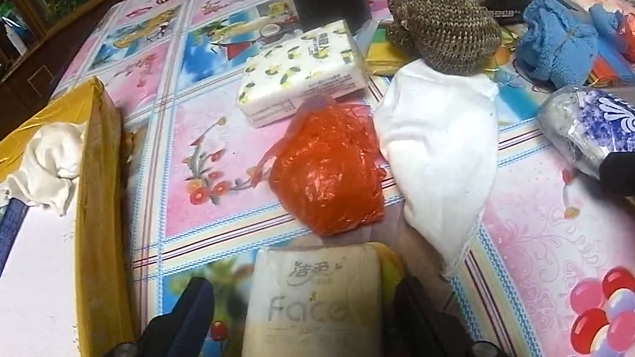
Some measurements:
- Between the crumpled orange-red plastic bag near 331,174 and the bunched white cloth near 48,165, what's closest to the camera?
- Looks like the crumpled orange-red plastic bag.
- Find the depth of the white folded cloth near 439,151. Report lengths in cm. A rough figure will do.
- I'd say 13 centimetres.
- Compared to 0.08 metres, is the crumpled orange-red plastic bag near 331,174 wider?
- no
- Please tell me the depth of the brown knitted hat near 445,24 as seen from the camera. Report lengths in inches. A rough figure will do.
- The brown knitted hat near 445,24 sits about 5 inches away.
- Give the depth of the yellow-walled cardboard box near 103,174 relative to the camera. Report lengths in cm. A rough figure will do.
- 18 centimetres, roughly.
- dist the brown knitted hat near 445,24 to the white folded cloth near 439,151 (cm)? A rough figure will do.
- Best guess: 6 centimetres.
